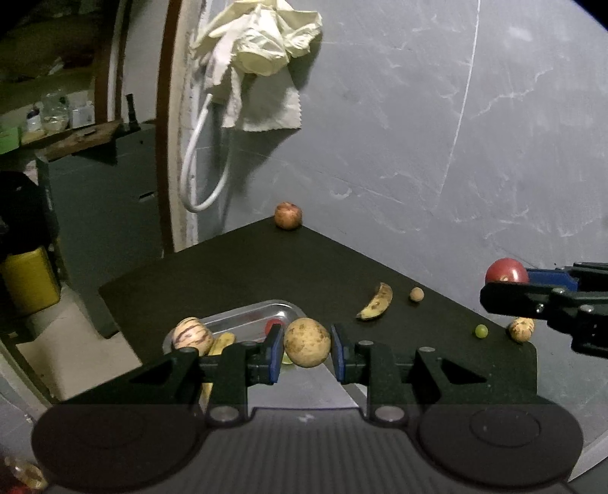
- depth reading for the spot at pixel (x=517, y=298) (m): 0.120
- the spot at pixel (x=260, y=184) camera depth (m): 0.732
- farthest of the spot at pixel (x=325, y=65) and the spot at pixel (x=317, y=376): spot at pixel (x=325, y=65)
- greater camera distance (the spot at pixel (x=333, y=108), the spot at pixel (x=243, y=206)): spot at pixel (x=243, y=206)
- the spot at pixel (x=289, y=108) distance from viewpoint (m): 0.566
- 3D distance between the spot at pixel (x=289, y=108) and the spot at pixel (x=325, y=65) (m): 0.130
